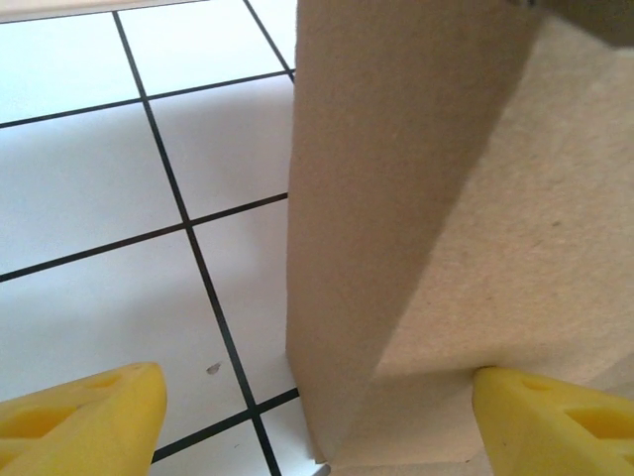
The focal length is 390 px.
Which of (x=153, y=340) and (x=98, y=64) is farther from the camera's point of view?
(x=98, y=64)

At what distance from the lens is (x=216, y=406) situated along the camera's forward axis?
0.542 feet

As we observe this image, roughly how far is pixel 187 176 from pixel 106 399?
0.550 feet

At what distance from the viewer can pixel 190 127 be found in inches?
9.50

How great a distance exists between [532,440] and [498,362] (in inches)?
0.75

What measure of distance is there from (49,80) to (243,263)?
0.180 metres

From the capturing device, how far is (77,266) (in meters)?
0.188

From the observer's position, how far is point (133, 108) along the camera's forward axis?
0.798 feet

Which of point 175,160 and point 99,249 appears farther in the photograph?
point 175,160

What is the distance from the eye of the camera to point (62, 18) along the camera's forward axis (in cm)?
27.7

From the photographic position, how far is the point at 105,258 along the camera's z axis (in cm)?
19.2

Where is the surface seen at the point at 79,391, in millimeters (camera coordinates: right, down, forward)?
(-46, 29, 75)

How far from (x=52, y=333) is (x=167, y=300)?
50mm

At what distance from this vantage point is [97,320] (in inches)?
6.95

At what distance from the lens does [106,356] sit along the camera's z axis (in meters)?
0.170

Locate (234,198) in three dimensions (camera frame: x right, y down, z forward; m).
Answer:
(-0.045, -0.023, 0.219)

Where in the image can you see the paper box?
(396, 198)

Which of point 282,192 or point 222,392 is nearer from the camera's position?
point 222,392
